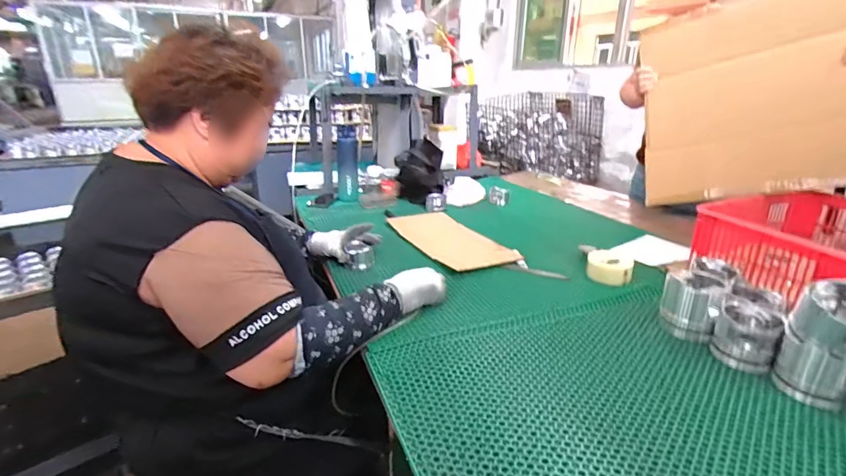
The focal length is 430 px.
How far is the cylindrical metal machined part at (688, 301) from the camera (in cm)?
78.1
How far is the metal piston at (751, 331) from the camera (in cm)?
69.9
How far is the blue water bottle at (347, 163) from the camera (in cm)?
150.9
